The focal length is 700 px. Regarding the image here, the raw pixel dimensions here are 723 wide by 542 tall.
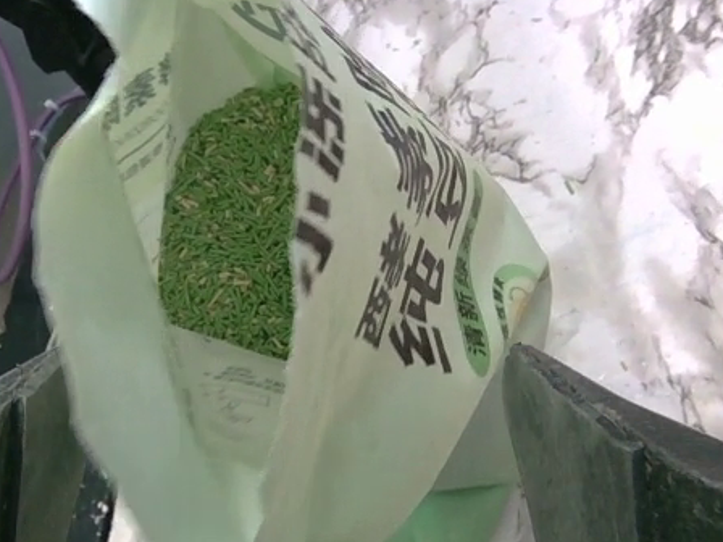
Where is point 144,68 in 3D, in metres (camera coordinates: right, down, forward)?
(-0.033, -0.031, 0.105)

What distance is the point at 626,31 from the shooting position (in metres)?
0.389

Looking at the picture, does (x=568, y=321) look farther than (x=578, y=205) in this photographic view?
No

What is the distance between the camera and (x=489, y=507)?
0.259 metres

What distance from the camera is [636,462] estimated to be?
8.7cm

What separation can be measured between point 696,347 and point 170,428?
0.804 ft

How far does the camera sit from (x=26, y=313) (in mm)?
458

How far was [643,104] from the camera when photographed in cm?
36.0

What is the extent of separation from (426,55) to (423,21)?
0.111ft

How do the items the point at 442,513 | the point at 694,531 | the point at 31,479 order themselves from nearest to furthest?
the point at 694,531
the point at 31,479
the point at 442,513

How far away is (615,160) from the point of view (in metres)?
0.348

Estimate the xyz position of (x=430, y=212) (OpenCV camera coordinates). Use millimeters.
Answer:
(14, -12, 145)

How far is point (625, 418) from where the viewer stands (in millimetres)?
102

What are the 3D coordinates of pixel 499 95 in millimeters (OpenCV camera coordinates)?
(77, -99, 400)

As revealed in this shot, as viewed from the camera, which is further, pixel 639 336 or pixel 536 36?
pixel 536 36

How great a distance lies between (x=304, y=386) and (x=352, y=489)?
0.100 feet

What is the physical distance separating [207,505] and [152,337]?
0.092ft

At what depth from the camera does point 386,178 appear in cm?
12.6

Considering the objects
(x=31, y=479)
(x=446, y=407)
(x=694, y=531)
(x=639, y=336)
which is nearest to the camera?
(x=694, y=531)

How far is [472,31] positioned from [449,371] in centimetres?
34.2

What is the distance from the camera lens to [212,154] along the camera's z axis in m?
0.116

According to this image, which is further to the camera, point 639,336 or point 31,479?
point 639,336

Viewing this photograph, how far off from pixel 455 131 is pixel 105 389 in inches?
12.88
